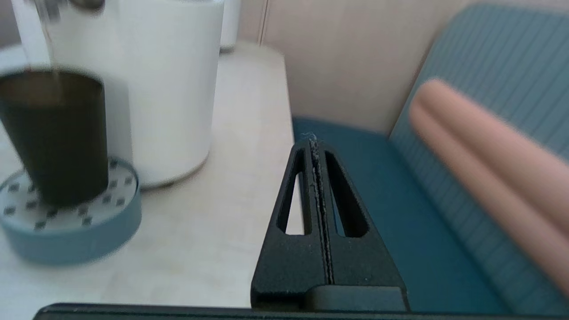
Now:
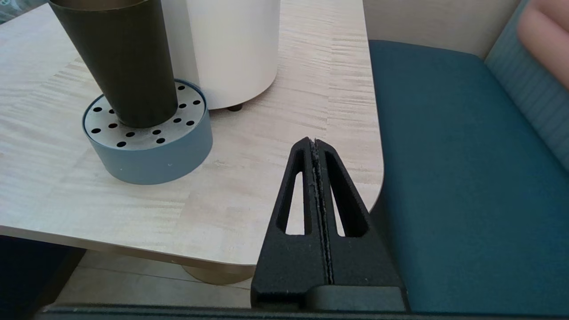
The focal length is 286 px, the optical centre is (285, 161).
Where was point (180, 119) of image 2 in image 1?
[110, 198]
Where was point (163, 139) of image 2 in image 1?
[89, 220]
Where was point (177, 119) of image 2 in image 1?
[106, 198]
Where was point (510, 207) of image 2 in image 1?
[417, 267]
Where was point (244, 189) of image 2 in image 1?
[171, 267]
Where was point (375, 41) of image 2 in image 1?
[298, 118]
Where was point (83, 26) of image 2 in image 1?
[22, 116]
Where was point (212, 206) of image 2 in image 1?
[136, 287]
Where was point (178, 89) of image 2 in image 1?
[110, 167]
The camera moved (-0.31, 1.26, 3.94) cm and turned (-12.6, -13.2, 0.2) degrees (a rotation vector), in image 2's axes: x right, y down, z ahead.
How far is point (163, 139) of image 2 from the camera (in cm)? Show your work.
Match in image 1: (89, 220)
Lens distortion: small
Corrected for the turn = (89, 220) rotated by (12.6, 13.2, -0.2) degrees = (177, 154)
Disparity in y = 154 - 139 = 15 px
Pixels from centre = 154 - 161 = -7 px
Depth = (focal length * move down - pixels from centre * move ahead) / disparity = (286 * 1.26 - (-7) * 3.94) / 15 = (360.36 - (-27.58)) / 15 = 387.94 / 15 = 25.9 cm
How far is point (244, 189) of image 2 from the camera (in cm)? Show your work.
Match in image 1: (171, 267)
Lens distortion: small
Corrected for the turn = (171, 267) rotated by (12.6, 13.2, -0.2) degrees = (246, 196)
Disparity in y = 196 - 189 = 7 px, too small to triangulate
Depth ≈ 28.3 cm
